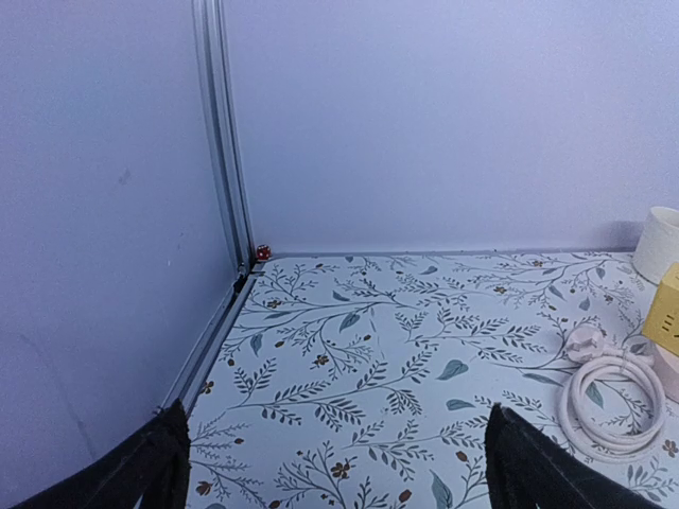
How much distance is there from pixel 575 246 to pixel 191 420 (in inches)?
21.87

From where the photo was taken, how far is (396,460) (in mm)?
221

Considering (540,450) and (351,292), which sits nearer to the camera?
(540,450)

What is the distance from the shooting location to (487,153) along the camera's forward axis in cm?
43.6

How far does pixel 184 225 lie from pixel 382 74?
0.976 ft

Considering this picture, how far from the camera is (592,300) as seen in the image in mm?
348

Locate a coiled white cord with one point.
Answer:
[610,392]

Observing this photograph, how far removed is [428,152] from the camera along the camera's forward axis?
0.446 m

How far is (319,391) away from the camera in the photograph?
285 millimetres

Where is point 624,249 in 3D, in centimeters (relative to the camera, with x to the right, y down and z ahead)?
(46.2, 0.0, 45.4)

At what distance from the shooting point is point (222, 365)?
12.51 inches

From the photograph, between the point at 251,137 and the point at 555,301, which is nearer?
the point at 555,301

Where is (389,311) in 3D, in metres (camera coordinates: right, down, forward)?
(0.057, 0.065, 0.377)

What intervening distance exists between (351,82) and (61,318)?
1.303ft

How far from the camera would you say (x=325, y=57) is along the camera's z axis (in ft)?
1.330

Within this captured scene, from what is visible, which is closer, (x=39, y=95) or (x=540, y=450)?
(x=540, y=450)

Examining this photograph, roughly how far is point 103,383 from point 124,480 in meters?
0.240

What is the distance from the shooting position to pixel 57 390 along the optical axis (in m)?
0.190
